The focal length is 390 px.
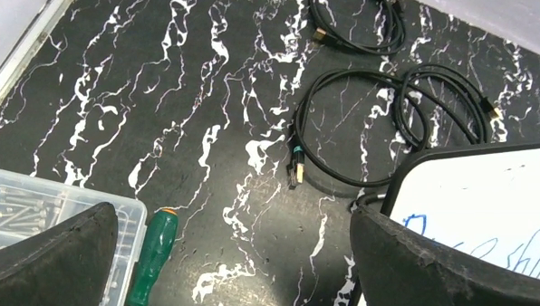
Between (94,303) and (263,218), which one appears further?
(263,218)

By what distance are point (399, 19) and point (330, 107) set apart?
7.82 inches

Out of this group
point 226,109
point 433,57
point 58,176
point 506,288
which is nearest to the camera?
point 506,288

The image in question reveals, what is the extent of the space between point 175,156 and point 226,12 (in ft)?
0.691

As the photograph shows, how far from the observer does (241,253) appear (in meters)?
0.376

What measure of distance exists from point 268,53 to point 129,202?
10.29 inches

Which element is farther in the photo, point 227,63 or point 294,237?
point 227,63

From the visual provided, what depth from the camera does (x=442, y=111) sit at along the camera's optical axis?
1.747 feet

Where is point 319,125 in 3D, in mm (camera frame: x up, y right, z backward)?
(32, 57, -466)

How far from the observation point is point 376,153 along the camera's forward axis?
0.474m

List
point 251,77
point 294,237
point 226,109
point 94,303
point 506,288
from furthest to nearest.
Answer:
point 251,77
point 226,109
point 294,237
point 94,303
point 506,288

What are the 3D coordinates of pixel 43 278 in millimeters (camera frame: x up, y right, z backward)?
(-30, -54, -89)

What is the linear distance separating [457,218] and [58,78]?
389mm

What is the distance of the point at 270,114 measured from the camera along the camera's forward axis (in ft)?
1.482

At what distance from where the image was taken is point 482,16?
0.631 metres

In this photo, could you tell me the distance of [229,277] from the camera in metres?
0.363

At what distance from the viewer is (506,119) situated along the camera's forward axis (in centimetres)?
56.4

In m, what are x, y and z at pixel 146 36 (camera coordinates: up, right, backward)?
(0.134, -0.143, -0.446)

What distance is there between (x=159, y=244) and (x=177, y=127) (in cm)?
13.2

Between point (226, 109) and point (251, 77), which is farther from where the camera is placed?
point (251, 77)

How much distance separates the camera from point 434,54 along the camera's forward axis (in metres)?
0.576

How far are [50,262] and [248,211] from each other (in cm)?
30.8

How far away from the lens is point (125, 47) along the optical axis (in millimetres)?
432
